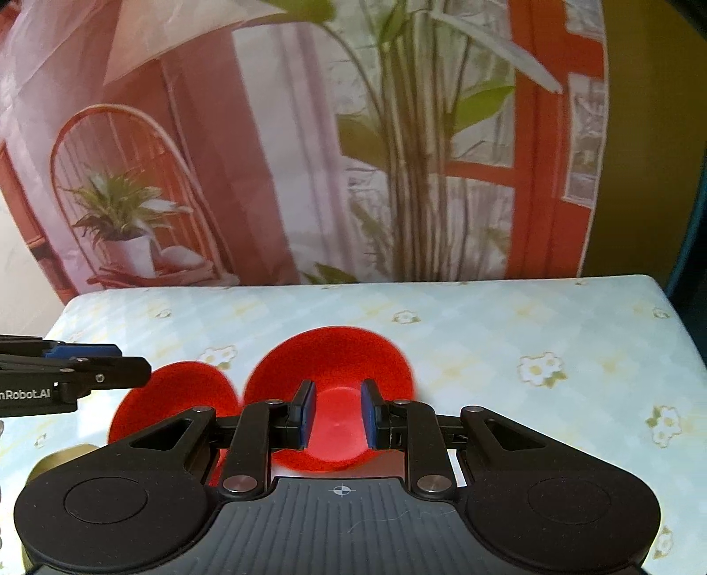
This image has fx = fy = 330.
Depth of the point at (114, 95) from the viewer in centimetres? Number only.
31.0
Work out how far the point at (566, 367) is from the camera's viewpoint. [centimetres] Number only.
23.8
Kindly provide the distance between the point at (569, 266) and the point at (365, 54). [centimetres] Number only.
34.0
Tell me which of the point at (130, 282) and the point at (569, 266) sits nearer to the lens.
point at (569, 266)
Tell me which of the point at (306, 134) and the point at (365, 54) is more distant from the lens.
point at (306, 134)
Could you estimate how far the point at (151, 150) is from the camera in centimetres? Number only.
37.1
